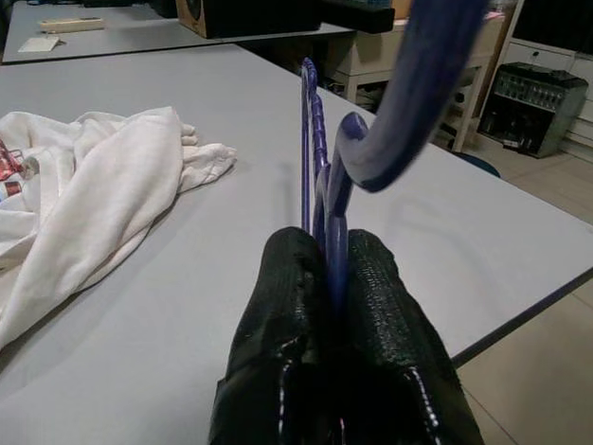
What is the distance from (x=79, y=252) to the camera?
22.7 centimetres

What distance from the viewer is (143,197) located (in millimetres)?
271

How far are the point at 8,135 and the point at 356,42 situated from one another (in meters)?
0.803

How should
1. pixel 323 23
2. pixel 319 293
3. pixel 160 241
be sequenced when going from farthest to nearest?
pixel 323 23, pixel 160 241, pixel 319 293

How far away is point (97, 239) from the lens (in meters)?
0.237

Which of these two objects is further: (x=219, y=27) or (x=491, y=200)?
(x=219, y=27)

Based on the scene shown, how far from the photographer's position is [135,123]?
309mm

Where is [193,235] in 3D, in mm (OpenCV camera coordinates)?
(-74, 9, 275)

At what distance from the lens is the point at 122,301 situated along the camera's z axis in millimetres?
223

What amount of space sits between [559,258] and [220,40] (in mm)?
762

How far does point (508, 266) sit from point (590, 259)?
0.065 meters

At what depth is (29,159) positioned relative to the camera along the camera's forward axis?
0.844ft

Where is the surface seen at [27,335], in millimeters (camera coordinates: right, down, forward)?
(-141, 60, 202)

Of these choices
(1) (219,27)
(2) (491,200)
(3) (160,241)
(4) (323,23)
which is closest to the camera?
(3) (160,241)

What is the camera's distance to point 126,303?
222 mm

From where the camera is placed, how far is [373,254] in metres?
0.075

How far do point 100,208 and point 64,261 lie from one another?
0.041m

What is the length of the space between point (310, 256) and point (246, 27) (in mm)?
871

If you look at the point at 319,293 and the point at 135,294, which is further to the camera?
the point at 135,294

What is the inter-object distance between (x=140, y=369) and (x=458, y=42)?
0.197 meters

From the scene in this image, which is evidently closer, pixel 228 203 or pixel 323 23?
pixel 228 203

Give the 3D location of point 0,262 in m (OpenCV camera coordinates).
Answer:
(-0.167, 0.023, 0.216)

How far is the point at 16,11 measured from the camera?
1017mm
